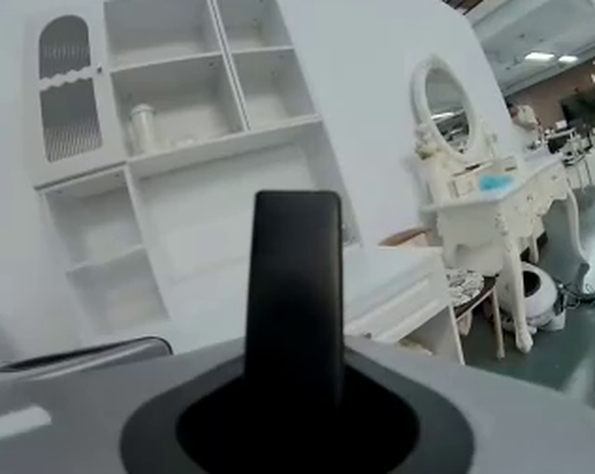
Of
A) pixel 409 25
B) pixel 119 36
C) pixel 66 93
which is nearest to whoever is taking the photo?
pixel 66 93

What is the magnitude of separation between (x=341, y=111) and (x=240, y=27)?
63.9 centimetres

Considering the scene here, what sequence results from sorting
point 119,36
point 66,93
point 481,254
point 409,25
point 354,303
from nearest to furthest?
point 354,303 < point 66,93 < point 119,36 < point 481,254 < point 409,25

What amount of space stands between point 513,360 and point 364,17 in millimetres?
1963

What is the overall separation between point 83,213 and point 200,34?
0.898m

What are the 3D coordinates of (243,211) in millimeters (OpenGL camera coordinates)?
(-217, 100, -1128)

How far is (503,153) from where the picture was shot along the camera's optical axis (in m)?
1.688

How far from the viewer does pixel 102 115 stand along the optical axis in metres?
0.711

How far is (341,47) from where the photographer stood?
50.25 inches

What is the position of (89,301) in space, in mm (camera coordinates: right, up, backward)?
(-694, -235, -840)

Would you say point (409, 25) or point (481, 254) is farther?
point (409, 25)

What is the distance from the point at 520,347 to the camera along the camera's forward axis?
1.092 meters

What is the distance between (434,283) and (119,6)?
1.401 meters

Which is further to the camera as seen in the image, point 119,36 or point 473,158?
point 473,158

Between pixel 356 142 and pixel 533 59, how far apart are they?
18.115 ft

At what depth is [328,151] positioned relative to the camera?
1.029 meters

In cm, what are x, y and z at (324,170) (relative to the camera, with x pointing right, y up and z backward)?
(10.9, 26.6, -110.4)

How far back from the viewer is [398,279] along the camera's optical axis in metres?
0.665

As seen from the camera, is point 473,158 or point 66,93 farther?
point 473,158

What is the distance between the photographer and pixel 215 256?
109.0cm

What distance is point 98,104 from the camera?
0.705 m

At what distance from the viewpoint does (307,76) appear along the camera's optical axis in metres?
0.956

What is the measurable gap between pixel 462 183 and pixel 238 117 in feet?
3.702
